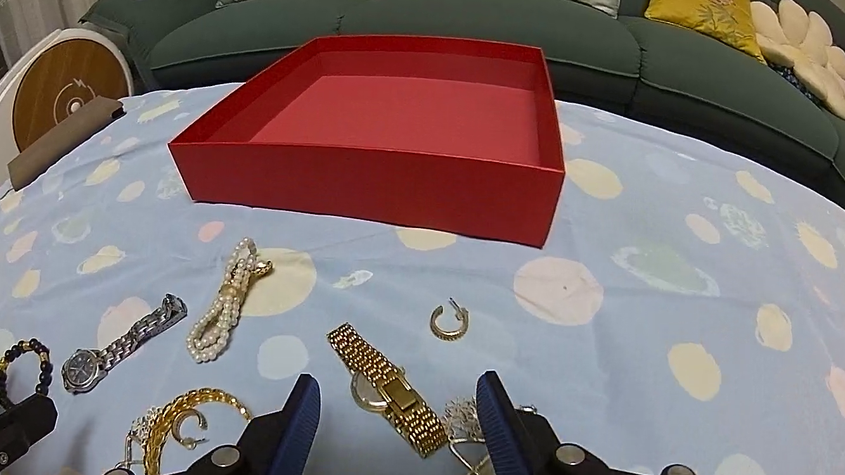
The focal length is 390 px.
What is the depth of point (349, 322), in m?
0.178
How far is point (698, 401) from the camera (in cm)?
13.3
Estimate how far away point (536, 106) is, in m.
0.309
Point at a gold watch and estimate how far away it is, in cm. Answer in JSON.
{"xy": [388, 389], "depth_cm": 14.9}
